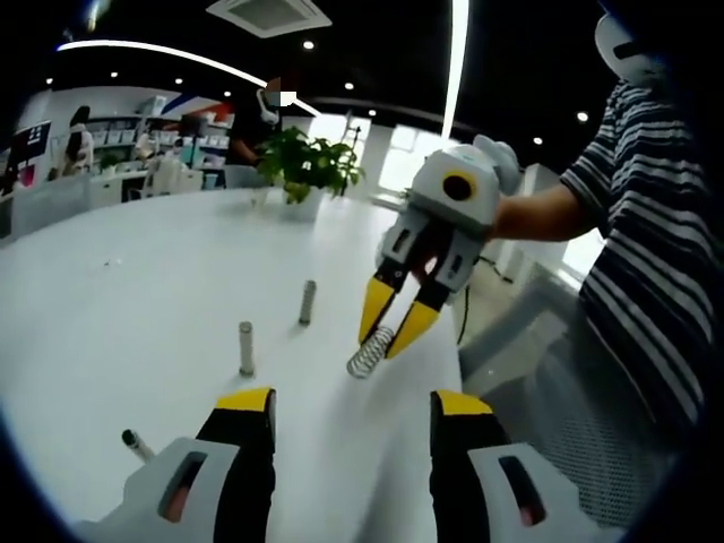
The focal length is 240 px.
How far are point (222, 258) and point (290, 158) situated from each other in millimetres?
473

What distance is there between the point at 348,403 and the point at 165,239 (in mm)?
521

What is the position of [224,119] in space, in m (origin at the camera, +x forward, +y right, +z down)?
(3.733, -2.903, -3.518)

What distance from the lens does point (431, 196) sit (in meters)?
0.18

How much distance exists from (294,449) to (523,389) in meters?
0.24

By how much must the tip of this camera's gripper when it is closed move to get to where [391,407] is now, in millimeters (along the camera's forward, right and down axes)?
(94, 30, 66)

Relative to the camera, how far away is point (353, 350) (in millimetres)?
278

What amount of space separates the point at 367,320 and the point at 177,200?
101.0 cm

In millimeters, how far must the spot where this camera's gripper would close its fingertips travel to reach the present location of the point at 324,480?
92

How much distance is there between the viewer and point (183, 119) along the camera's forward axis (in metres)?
2.31

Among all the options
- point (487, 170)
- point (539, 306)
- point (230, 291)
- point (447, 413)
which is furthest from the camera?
point (230, 291)

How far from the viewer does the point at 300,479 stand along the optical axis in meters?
0.12

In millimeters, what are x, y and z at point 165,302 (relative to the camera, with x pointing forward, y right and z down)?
(243, -256, 29)

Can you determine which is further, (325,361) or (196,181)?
(196,181)

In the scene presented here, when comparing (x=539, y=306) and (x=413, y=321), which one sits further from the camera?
(x=539, y=306)

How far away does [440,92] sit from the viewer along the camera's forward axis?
9.436 feet

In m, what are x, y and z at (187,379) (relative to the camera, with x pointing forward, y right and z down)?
(0.167, -0.158, 0.091)

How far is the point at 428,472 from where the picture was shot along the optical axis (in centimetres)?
14.7

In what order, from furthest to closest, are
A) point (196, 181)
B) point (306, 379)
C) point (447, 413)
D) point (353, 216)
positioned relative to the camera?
1. point (196, 181)
2. point (353, 216)
3. point (306, 379)
4. point (447, 413)

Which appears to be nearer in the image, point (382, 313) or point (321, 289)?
point (382, 313)

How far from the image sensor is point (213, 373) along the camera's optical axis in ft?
0.61

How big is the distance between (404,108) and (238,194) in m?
4.19

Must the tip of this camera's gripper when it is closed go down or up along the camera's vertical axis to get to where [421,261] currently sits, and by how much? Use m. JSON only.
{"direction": "up", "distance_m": 0.076}

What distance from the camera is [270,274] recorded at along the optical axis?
0.40 m

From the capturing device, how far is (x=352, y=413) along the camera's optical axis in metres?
0.19

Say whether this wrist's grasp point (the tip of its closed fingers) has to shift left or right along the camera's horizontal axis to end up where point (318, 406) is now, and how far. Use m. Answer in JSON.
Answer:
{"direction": "left", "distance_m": 0.039}

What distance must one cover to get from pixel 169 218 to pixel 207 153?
15.633ft
